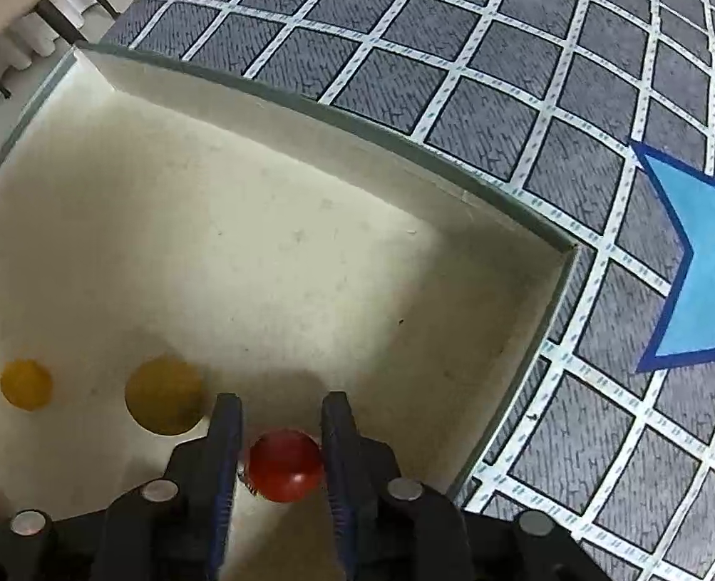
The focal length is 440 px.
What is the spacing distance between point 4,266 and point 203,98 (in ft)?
0.403

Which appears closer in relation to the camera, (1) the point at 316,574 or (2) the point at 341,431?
(2) the point at 341,431

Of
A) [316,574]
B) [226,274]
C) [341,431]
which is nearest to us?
[341,431]

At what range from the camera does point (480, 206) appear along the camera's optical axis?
11.5 cm

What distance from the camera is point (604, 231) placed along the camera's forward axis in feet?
0.450

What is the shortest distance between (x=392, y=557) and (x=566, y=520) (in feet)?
0.281

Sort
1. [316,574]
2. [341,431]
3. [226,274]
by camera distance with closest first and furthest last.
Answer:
1. [341,431]
2. [316,574]
3. [226,274]

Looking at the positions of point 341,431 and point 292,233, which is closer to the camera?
point 341,431

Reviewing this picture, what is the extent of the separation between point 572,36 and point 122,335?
0.226 metres

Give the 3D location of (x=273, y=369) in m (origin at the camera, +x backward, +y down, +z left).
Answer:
(-0.134, 0.025, 0.026)

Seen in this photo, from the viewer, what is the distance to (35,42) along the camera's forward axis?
2.999 ft

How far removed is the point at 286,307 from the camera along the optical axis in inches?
5.45

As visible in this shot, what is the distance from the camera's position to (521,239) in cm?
11.5

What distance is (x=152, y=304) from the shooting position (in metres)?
0.142

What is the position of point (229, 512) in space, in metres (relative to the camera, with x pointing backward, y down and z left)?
(-0.076, 0.044, 0.024)

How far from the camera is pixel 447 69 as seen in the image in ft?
0.518

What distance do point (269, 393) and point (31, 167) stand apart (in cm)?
14.6

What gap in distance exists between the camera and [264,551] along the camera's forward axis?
11.9 cm

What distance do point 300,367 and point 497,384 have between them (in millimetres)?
59

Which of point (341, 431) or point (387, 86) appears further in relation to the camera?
point (387, 86)

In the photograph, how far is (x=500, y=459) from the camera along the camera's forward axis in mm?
124

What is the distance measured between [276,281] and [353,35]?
113mm

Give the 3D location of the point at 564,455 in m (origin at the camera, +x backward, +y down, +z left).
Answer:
(-0.122, 0.051, -0.068)
